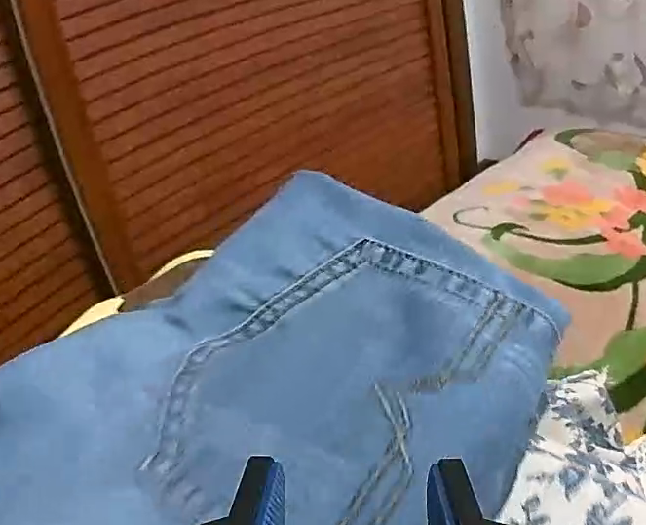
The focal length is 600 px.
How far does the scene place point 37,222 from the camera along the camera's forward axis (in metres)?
0.606

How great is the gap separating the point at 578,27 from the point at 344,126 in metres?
1.182

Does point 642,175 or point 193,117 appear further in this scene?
point 642,175

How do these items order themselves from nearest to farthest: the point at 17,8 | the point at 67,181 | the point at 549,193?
the point at 17,8 → the point at 67,181 → the point at 549,193

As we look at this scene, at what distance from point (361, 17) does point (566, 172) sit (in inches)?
18.01

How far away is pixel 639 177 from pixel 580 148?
152 millimetres

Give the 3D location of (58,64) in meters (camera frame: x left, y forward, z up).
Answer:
(0.270, 0.557, 0.207)

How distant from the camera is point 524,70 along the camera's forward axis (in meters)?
1.845

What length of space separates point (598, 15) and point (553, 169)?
0.887 metres

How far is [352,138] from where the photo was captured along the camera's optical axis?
0.907m

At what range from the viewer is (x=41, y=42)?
1.759 ft

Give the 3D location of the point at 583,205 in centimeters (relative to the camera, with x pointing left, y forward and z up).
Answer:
(-41.9, 91.5, 9.9)

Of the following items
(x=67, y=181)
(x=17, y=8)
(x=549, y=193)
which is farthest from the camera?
(x=549, y=193)

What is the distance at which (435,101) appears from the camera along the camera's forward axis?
103.7 cm

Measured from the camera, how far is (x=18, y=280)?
0.602 m

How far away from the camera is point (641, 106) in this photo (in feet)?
5.320

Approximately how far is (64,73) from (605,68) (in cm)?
161.2

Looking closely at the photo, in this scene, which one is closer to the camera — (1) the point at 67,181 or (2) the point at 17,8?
(2) the point at 17,8

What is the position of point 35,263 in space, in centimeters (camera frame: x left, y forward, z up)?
(31.7, 61.4, 0.4)

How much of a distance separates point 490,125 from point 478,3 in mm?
444

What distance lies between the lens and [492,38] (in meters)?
1.849

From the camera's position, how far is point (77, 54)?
0.569 meters
